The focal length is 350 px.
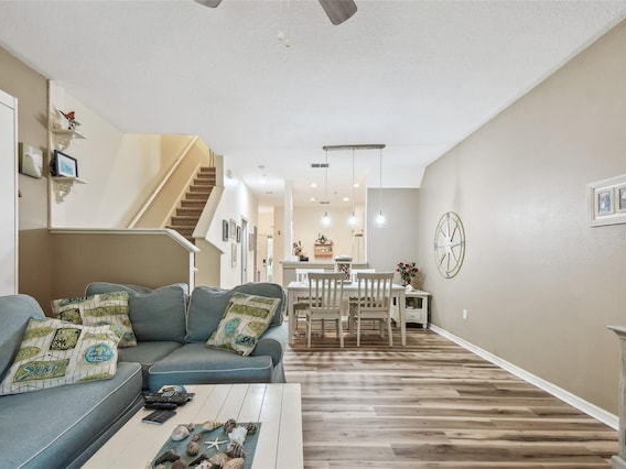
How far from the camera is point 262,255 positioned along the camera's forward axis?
12.5 metres

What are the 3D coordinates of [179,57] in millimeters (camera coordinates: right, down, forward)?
(-1111, -1464, 2873)

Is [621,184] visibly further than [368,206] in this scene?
No

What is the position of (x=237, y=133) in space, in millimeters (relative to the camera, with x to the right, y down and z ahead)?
(-1040, -1383, 4784)

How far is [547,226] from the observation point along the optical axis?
10.5 ft

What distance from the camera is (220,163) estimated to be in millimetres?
6097

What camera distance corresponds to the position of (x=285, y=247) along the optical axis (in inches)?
283

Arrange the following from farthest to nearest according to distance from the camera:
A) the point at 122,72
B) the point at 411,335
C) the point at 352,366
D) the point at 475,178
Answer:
1. the point at 411,335
2. the point at 475,178
3. the point at 352,366
4. the point at 122,72

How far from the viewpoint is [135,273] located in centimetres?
368

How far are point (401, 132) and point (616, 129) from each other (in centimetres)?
242

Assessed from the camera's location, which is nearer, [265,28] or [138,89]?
[265,28]

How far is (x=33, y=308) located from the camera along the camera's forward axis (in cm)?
226

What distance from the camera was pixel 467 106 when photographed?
3.81 meters

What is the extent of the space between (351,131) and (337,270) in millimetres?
2115

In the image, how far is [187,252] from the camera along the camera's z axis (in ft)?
12.2

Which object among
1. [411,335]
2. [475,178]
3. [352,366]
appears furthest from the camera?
[411,335]

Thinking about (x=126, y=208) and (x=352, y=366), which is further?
(x=126, y=208)

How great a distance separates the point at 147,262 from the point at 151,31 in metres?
2.21

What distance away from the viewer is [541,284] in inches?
129

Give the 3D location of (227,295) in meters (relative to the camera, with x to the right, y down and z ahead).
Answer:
(-0.75, 0.54, 3.07)

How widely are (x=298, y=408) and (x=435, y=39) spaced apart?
268 cm

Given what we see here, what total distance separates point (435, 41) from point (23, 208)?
3.73 meters

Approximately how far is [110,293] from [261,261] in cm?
937
